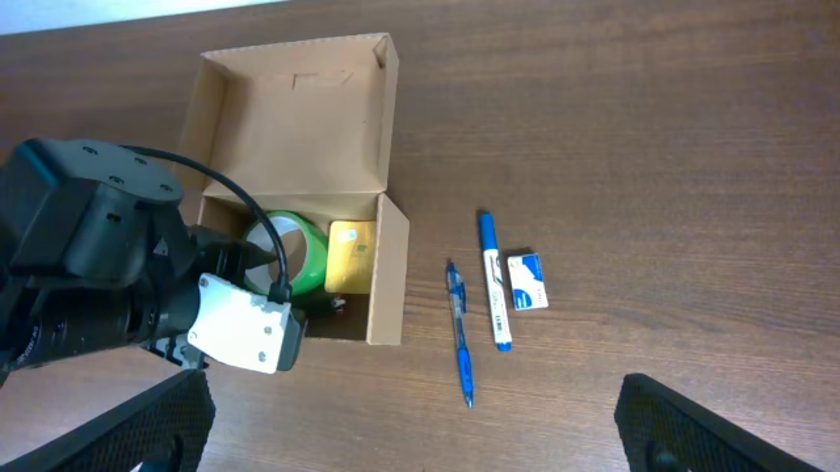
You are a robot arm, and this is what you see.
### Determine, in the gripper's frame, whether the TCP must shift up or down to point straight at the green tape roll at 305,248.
Go down.

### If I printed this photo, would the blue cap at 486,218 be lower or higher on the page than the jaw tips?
The blue cap at 486,218 is higher in the photo.

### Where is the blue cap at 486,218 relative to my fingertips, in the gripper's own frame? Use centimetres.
It's 7.1 centimetres to the right, 9.8 centimetres down and 34.1 centimetres forward.

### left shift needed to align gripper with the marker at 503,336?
no

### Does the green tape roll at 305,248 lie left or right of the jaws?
Confirmed: left.

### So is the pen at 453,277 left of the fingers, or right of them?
Confirmed: right.

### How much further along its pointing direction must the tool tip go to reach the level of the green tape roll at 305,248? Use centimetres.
Close to 34.5 centimetres.

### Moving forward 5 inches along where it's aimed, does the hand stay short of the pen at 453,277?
yes

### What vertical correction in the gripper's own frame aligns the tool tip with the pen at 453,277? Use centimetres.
The up/down move of the end effector in its own frame that lines it up with the pen at 453,277 is 15.4 centimetres down.

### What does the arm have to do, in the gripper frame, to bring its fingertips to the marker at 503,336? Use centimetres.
In the end effector's own frame, reaching the marker at 503,336 takes a move of 8.3 centimetres to the right, 18.9 centimetres down and 26.3 centimetres forward.

